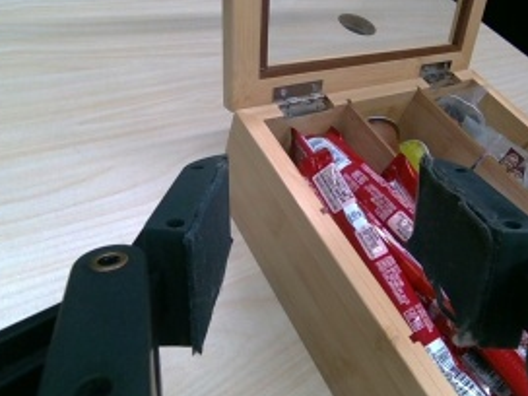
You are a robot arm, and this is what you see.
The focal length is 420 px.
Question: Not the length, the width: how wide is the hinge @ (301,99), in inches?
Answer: Roughly 0.8 in.

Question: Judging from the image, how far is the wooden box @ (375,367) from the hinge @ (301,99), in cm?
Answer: Roughly 15.8 cm.

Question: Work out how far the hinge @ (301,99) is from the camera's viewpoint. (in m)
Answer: Roughly 0.267 m.

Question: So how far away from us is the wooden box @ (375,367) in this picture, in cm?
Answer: Roughly 18.7 cm.

